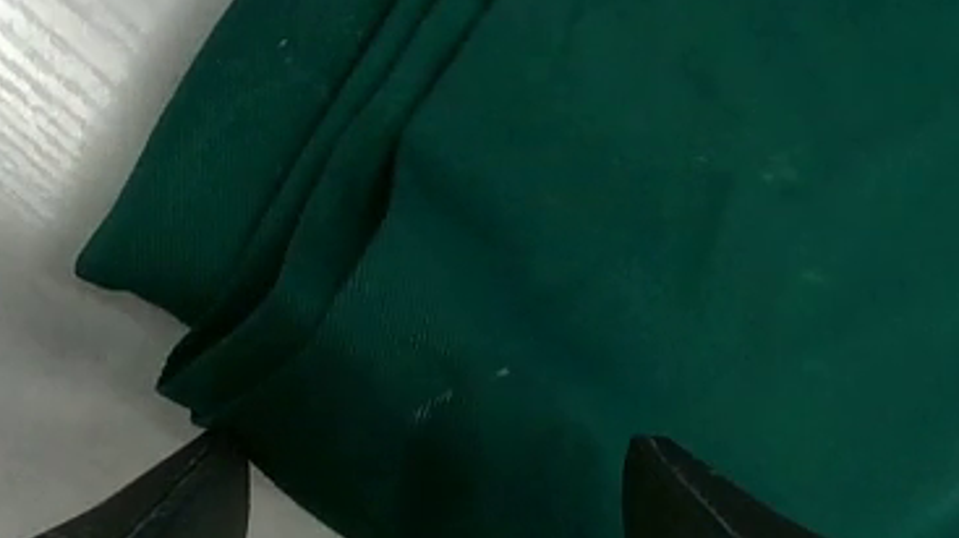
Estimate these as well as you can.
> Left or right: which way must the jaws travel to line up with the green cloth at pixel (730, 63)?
right
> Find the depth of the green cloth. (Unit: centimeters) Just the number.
17.5
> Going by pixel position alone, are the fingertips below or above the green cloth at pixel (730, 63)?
below
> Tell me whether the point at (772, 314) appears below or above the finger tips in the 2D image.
above
